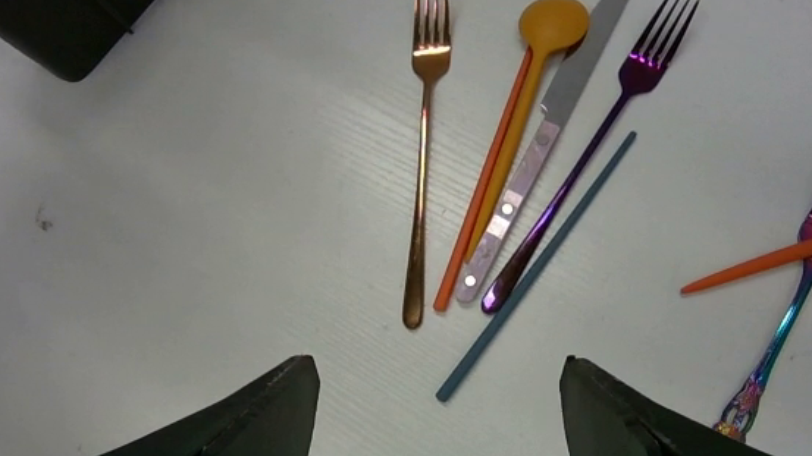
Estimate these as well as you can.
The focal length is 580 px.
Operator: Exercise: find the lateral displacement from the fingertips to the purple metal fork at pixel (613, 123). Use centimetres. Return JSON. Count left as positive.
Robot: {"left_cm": -10.1}
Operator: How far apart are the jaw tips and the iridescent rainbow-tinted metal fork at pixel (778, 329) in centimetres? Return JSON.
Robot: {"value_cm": 23.0}
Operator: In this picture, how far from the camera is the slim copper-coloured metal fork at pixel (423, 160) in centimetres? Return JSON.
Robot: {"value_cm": 33.8}
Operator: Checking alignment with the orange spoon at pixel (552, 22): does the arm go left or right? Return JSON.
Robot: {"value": "right"}
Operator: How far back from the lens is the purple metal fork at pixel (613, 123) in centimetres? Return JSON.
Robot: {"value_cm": 33.2}
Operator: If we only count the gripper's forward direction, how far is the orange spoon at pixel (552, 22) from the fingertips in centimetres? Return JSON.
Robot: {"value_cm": 26.3}
